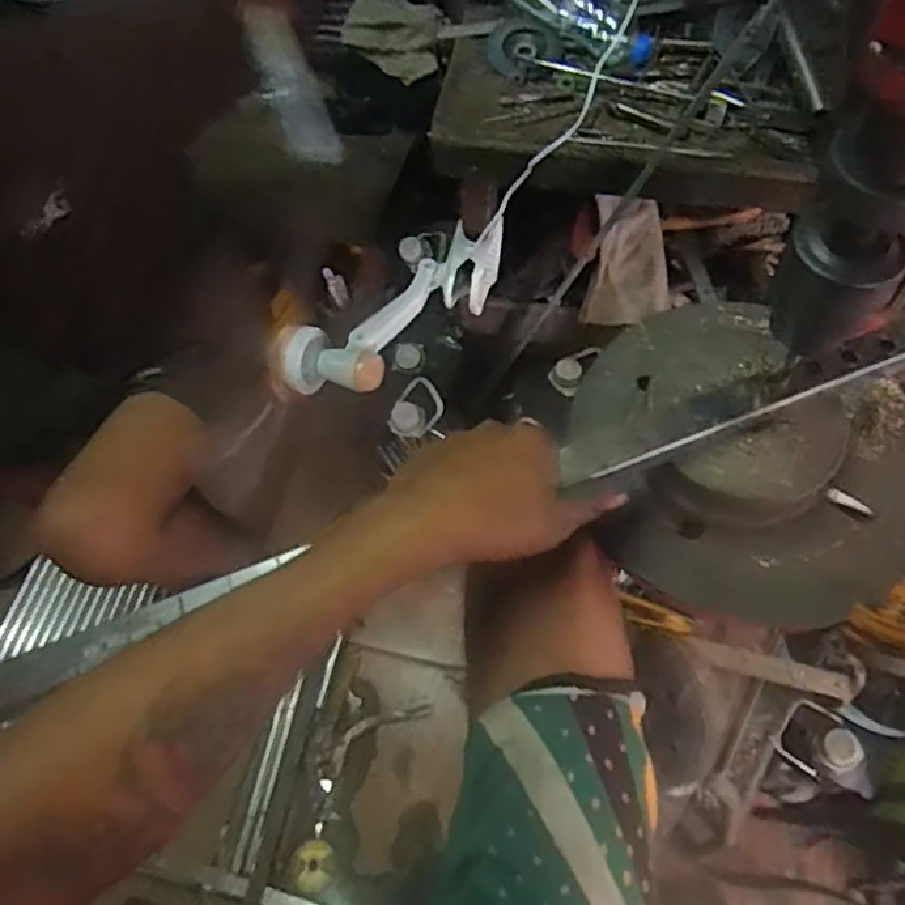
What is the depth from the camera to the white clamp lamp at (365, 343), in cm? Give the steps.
Opposite edges: (282, 383), (502, 224)
Actual size across the view: about 35.3 cm
Apparent size = sqrt((502 - 282)^2 + (383 - 224)^2) = 271 px
Focal length: about 750 px
Distance = focal length * actual size / apparent size = 750 * 35.3 / 271 = 97.7 cm
